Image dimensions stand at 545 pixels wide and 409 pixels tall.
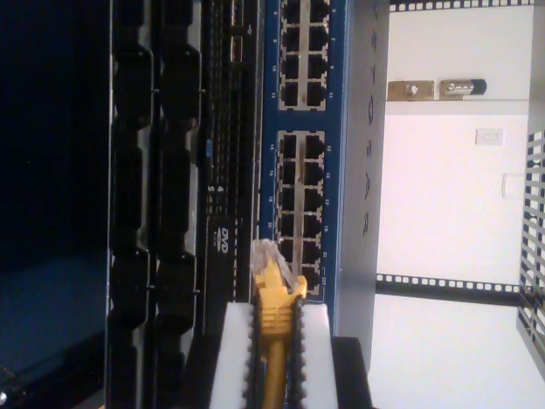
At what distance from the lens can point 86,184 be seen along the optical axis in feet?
1.464

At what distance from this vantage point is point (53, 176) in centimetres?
40.9

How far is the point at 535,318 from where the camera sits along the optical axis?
552mm

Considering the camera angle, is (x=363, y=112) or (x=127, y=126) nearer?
(x=127, y=126)

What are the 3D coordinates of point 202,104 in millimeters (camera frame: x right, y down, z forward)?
(-38, -54, 287)

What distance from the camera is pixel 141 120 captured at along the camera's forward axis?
29.4cm

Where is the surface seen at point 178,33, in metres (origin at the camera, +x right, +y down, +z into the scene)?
(-0.050, -0.091, 0.286)

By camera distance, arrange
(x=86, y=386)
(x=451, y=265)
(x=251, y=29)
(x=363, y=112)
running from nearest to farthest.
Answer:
1. (x=251, y=29)
2. (x=363, y=112)
3. (x=86, y=386)
4. (x=451, y=265)

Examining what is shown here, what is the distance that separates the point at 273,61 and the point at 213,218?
3.56 inches

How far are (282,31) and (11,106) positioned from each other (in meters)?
0.200

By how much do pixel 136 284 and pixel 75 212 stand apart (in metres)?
0.162

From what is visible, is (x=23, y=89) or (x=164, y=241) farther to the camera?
(x=23, y=89)

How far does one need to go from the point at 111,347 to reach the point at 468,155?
34.81 inches

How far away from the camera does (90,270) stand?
466 mm

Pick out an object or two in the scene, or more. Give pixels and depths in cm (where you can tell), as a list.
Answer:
- blue rack-mounted network switch (366, 123): 36.1 cm
- cable (272, 337)

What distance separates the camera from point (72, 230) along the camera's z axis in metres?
0.438

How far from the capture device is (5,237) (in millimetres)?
371

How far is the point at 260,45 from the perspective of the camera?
0.926 feet
